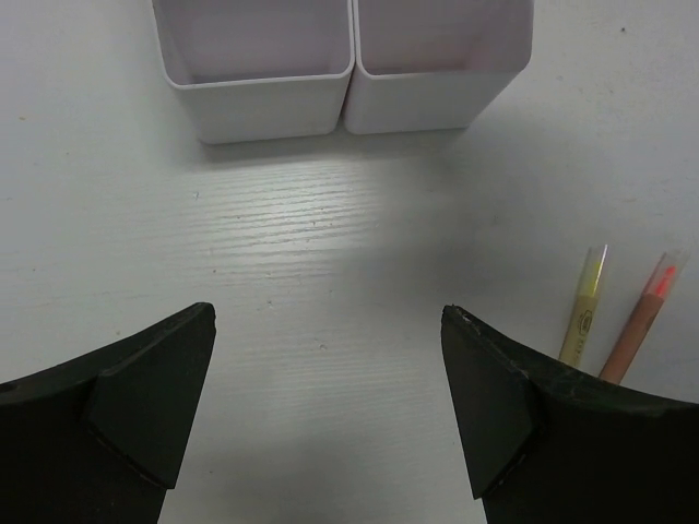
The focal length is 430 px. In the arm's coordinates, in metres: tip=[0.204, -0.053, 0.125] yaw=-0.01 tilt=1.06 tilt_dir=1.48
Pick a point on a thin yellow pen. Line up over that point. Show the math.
Thin yellow pen: pixel (587, 311)
Going straight down, the gripper lands at: (306, 324)
Offset right in the image: about 0.184 m
Offset up in the image: about 0.009 m
Image right, in the arm's axes = (cos(yaw), sin(yaw)) = (cos(-0.01), sin(-0.01)) = (1.000, -0.010)
Image up, in the arm's axes = (-sin(yaw), cos(yaw)) = (0.010, 1.000)
Move = offset right * image right + offset up * image up = 0.184 * (1.000, -0.010) + 0.009 * (0.010, 1.000) = (0.184, 0.007) m
Goal = tip + move = (0.204, -0.053) + (0.184, 0.007) = (0.388, -0.046) m
Distance to move = sqrt(0.184^2 + 0.007^2) = 0.184 m
Already lined up (within 0.02 m)? 0.184 >= 0.02, so no
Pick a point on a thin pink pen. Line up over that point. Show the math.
Thin pink pen: pixel (647, 311)
Going straight down, the gripper lands at: (306, 324)
Offset right in the image: about 0.230 m
Offset up in the image: about 0.009 m
Image right, in the arm's axes = (cos(yaw), sin(yaw)) = (cos(-0.01), sin(-0.01)) = (1.000, -0.010)
Image up, in the arm's axes = (-sin(yaw), cos(yaw)) = (0.010, 1.000)
Move = offset right * image right + offset up * image up = 0.230 * (1.000, -0.010) + 0.009 * (0.010, 1.000) = (0.230, 0.007) m
Goal = tip + move = (0.204, -0.053) + (0.230, 0.007) = (0.434, -0.046) m
Distance to move = sqrt(0.230^2 + 0.007^2) = 0.230 m
Already lined up (within 0.02 m)? 0.230 >= 0.02, so no
